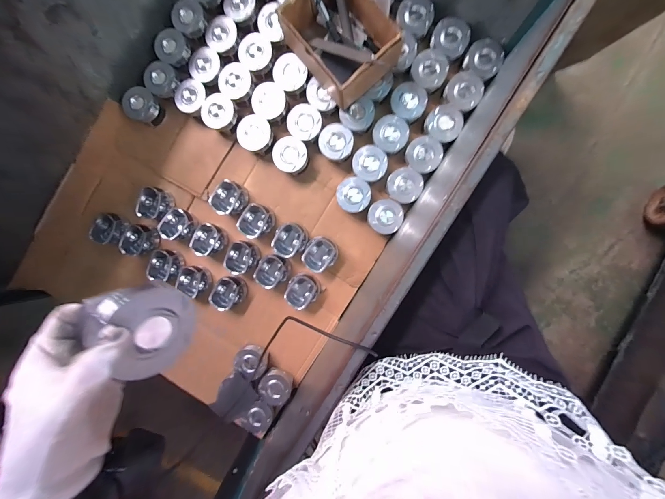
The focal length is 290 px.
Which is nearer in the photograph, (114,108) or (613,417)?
(114,108)

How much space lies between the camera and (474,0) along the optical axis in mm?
555

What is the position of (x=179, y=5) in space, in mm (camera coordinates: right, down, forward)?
(-337, -539, 645)

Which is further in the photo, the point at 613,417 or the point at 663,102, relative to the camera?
the point at 663,102

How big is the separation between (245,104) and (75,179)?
441mm

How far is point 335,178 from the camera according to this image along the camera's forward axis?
694 millimetres

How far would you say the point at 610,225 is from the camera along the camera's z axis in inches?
39.74

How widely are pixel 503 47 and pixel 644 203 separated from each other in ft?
2.719

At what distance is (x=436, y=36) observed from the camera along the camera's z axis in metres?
0.605

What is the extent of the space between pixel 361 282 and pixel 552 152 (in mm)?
870

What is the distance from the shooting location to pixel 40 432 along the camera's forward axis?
0.595 feet

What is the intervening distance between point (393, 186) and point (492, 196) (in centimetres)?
24.8

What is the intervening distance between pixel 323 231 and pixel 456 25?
51.2 cm

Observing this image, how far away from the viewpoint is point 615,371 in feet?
2.591

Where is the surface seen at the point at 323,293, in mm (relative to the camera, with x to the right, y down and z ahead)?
(-21, 106, 702)

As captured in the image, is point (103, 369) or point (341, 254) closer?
point (103, 369)

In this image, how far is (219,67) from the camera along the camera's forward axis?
0.666m

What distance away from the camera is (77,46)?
56.2cm

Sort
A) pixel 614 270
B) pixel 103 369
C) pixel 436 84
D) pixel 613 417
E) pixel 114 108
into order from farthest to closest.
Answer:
pixel 614 270, pixel 613 417, pixel 114 108, pixel 436 84, pixel 103 369

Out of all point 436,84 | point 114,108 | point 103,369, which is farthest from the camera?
point 114,108

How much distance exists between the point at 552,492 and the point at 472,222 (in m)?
0.318

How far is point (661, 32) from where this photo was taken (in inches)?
36.97

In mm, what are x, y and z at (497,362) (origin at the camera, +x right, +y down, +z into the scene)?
(216, 148, 384)
